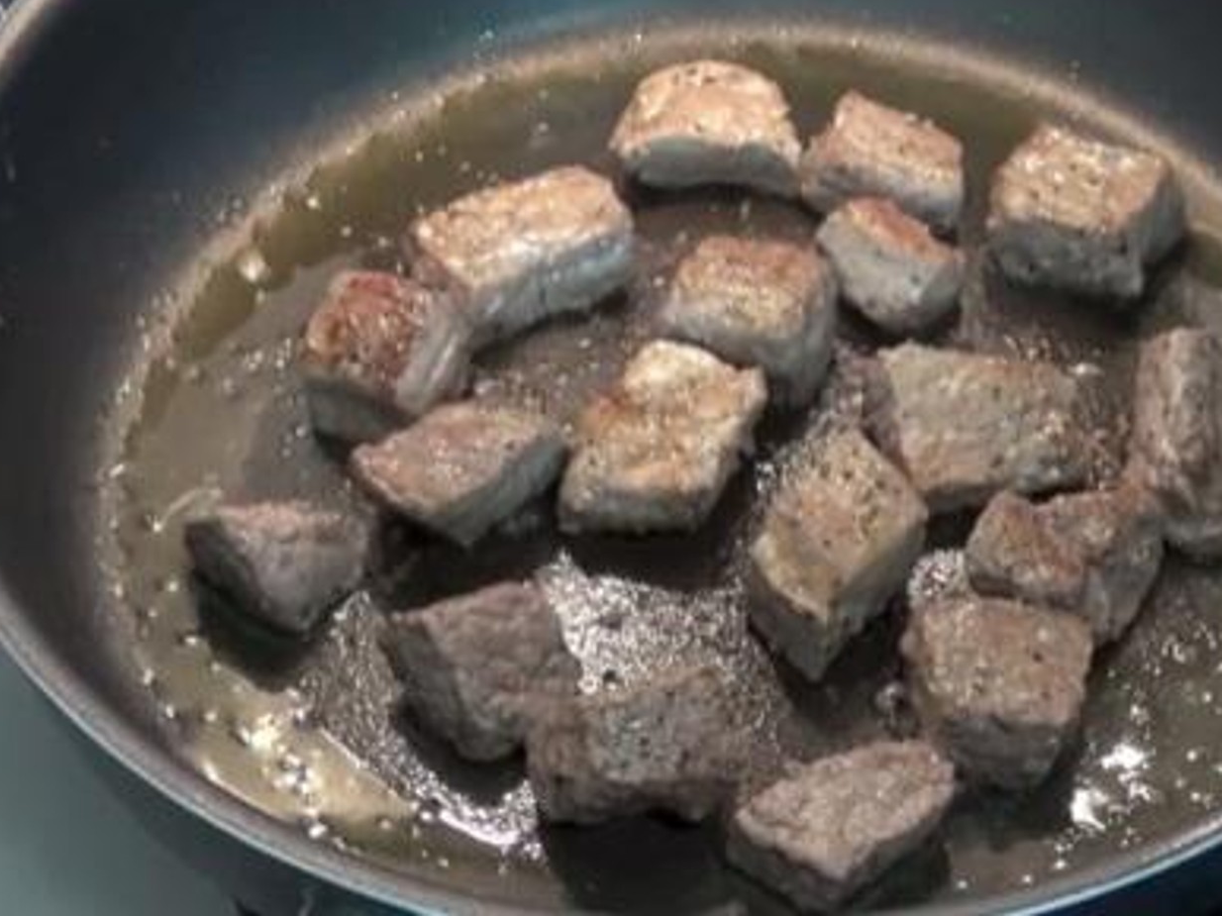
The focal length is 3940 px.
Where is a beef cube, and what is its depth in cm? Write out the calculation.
Location: (832, 548)
Edge pixels: (787, 660), (871, 448)
Apparent span = √((871 - 787)² + (660 - 448)²) = 228 px
Real span ≈ 3.7 cm
Distance from the camera = focal length · real span / apparent span = 3940 · 3.7 / 228 = 63.9 cm
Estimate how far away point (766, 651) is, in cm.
64.2
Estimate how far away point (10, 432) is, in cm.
66.8
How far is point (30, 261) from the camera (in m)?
0.686
